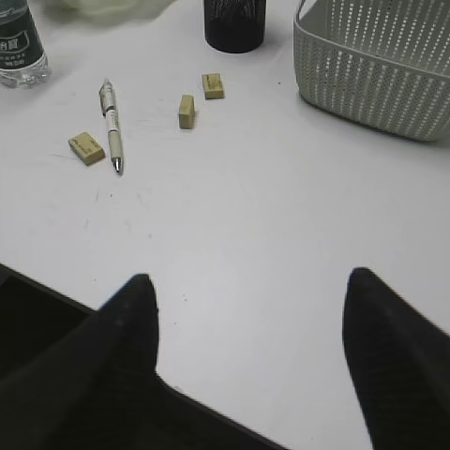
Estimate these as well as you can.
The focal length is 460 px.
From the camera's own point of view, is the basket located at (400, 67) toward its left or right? right
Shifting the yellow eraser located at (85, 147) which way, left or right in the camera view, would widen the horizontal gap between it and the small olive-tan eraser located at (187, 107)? left
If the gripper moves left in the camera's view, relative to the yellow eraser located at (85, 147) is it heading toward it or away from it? toward it
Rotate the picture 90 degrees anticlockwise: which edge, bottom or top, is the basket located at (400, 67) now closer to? top
